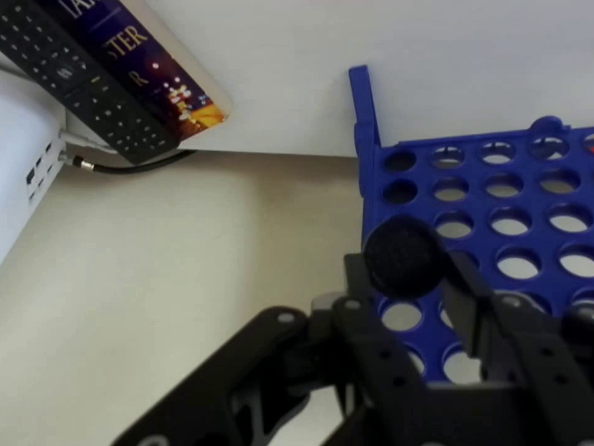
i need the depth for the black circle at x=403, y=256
roughly 6.6 inches
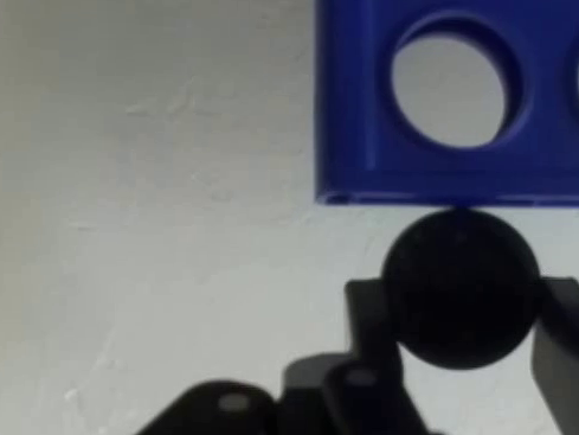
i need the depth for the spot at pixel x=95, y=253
roughly 9.3 inches
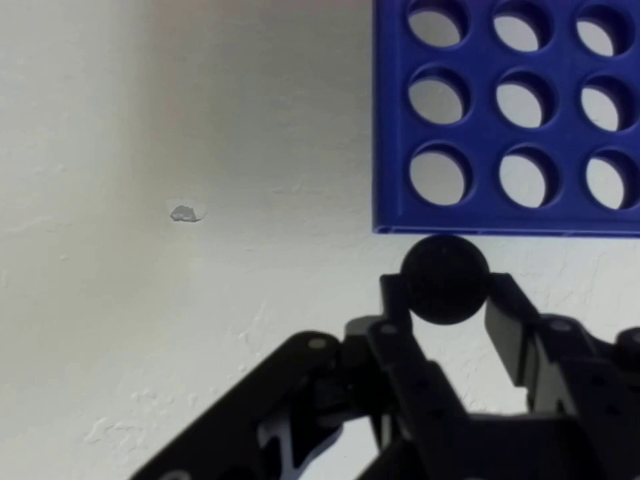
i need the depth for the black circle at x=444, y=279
roughly 6.4 inches
